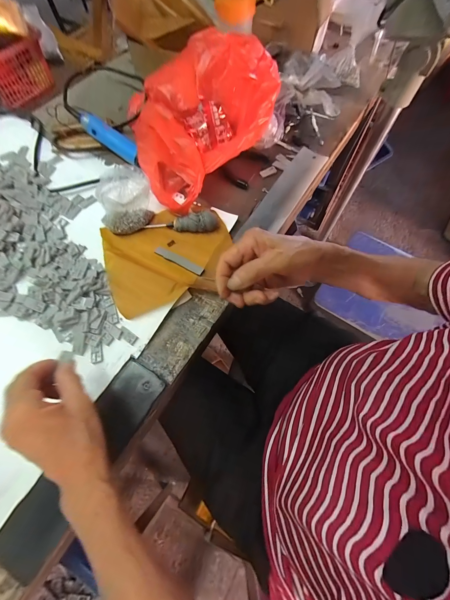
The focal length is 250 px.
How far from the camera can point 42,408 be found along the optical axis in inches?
8.15

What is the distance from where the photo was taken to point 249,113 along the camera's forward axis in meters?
0.432

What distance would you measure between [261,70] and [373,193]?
136.1 cm

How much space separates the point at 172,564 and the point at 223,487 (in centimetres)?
71.4

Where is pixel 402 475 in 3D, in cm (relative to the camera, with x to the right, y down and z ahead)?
(12.7, 12.6, 18.2)

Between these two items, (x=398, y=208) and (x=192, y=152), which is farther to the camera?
(x=398, y=208)

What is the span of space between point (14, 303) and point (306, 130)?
0.598 metres

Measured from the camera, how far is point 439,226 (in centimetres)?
155.5

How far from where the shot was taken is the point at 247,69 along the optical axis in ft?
1.388

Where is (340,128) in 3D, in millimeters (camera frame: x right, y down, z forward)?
(234, -348, 513)

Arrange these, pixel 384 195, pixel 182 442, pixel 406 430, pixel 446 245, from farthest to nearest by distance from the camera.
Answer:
pixel 384 195 → pixel 446 245 → pixel 182 442 → pixel 406 430

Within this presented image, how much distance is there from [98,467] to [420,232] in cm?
156.0

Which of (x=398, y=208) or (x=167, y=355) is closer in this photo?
(x=167, y=355)

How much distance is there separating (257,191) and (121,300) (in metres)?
0.297

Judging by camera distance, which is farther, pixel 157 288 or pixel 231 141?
pixel 231 141

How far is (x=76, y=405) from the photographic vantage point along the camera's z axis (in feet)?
0.740

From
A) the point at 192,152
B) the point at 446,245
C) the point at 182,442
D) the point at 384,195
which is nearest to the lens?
the point at 182,442

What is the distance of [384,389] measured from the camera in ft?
0.825

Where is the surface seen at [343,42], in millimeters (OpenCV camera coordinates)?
(325, -703, 690)

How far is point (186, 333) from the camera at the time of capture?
342 mm

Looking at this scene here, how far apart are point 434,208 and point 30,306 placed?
6.462 ft

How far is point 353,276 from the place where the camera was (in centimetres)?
30.7

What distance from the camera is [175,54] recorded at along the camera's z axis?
53.6 cm
